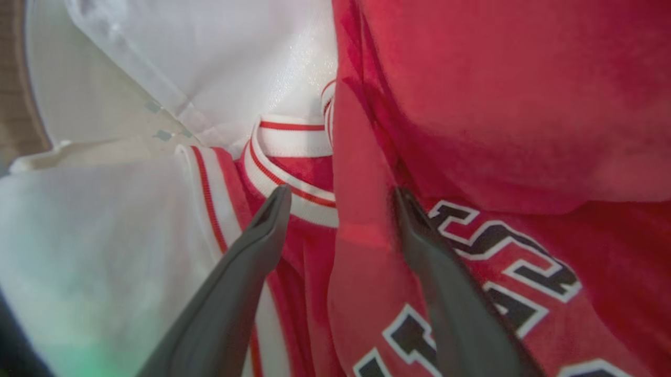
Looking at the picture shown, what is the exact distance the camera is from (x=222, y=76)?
127 mm

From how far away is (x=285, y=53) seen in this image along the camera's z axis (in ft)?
0.453

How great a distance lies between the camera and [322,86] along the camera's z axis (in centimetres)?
14.3

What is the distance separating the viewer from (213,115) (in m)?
0.135

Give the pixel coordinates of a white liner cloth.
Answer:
(209, 52)

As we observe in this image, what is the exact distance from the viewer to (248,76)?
13.4 centimetres

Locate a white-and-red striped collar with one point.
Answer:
(294, 157)

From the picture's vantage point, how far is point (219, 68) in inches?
4.88

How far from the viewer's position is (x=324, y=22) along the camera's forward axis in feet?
0.445

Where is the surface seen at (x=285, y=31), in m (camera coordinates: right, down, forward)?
(-0.027, -0.079, 0.133)

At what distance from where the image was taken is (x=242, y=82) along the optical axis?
13.4 cm
